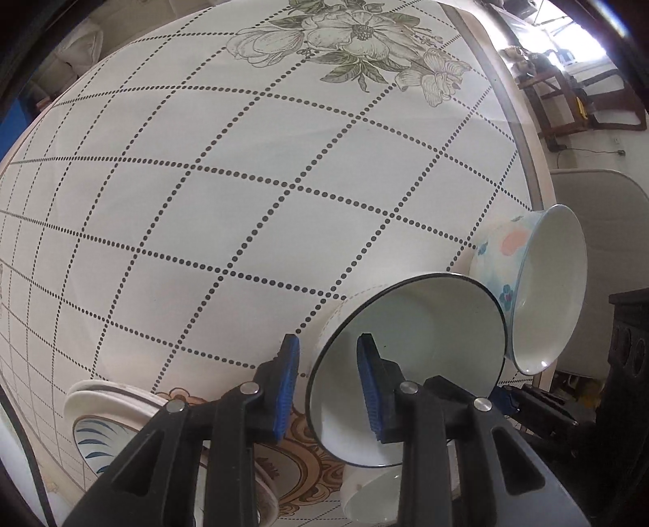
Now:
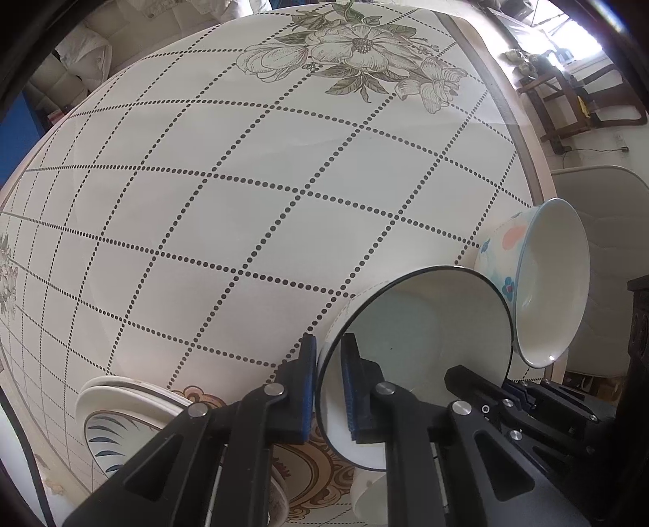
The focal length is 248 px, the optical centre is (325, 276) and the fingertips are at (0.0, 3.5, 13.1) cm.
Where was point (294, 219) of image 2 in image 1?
[282, 215]
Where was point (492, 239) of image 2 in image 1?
[490, 241]
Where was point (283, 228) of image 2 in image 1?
[270, 225]
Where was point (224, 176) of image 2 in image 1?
[208, 169]
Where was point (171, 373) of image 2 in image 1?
[156, 376]
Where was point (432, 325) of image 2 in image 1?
[425, 330]
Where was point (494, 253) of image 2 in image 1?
[491, 257]
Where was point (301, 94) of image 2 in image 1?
[294, 81]
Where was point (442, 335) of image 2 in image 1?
[435, 340]
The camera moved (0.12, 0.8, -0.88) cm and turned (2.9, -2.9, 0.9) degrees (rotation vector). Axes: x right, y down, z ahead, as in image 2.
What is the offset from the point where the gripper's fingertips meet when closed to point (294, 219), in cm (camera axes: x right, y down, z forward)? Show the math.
Match in image 1: (282, 215)
Lens distortion: small
Without the rotation = (282, 215) rotated by (-2.9, 2.9, -0.9) degrees = (294, 229)
Disparity in y = 229 − 219 = 10 px
Pixels from centre = 229 − 276 = -47 px
Depth = (focal length × move down − pixels from centre × move ahead) ÷ disparity = (248 × 0.8 − (-47) × (-0.88)) ÷ 10 = (198.4 − 41.36) ÷ 10 = 157.04 ÷ 10 = 15.7 cm
Right of the camera = (x − centre x) × depth ÷ focal length = (294 − 325) × 15.7 ÷ 248 = -2.0 cm
Down from the camera = (y − centre y) × depth ÷ focal length = (219 − 276) × 15.7 ÷ 248 = -3.6 cm
Offset = (right, down, depth) − fingertips = (-2.0, -3.6, 15.7) − (0.0, 3.5, 13.1) = (-2.0, -7.1, 2.6) cm
Would the fingertips close on that exact spot? no
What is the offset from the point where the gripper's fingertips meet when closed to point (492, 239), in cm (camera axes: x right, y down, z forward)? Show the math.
Match in image 1: (490, 241)
Lens distortion: too large to triangulate
Estimated depth ≈ 14.3 cm
Right of the camera ≈ 11.5 cm
Down from the camera ≈ -2.6 cm
Offset = (right, down, depth) − fingertips = (11.5, -2.6, 14.3) − (0.0, 3.5, 13.1) = (11.5, -6.1, 1.2) cm
Would the fingertips close on that exact spot? no
